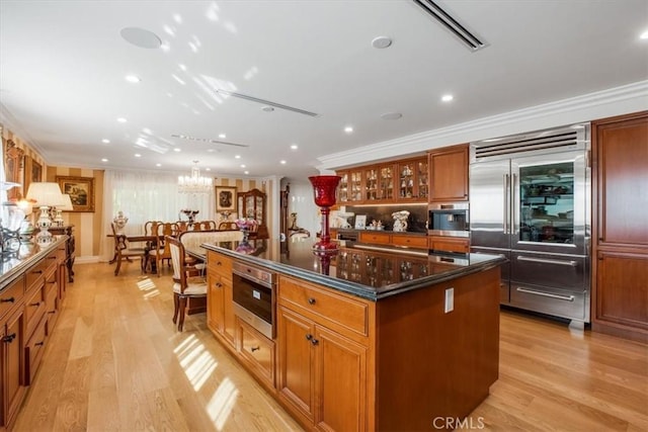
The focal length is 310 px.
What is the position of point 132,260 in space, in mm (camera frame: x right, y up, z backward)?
(-4263, -990, -6812)

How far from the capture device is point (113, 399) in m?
1.95

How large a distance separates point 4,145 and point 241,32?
378 centimetres

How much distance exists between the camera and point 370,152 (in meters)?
5.57

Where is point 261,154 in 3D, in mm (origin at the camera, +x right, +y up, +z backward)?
(-1271, 1260, -6258)

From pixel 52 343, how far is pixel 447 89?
436 cm

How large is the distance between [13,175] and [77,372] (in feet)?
11.3

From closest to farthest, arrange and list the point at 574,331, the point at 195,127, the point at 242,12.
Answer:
the point at 242,12, the point at 574,331, the point at 195,127

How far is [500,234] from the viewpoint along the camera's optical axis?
150 inches

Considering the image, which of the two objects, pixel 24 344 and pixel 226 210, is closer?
pixel 24 344

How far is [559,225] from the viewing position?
3.39m

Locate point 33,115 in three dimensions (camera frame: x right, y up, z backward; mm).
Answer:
(-3577, 1236, -3781)

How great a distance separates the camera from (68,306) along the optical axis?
3881mm

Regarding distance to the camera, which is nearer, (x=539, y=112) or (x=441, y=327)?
(x=441, y=327)

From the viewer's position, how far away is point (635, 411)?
6.13 ft

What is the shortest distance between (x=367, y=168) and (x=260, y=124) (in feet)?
8.16

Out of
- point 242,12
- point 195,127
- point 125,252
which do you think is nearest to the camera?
point 242,12

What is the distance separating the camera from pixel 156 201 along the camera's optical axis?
8.26 metres

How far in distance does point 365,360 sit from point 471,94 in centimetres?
293

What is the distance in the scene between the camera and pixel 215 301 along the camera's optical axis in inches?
108

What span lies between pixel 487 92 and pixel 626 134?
1390 millimetres

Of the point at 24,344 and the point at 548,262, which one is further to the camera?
the point at 548,262

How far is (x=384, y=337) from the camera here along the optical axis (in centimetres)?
123
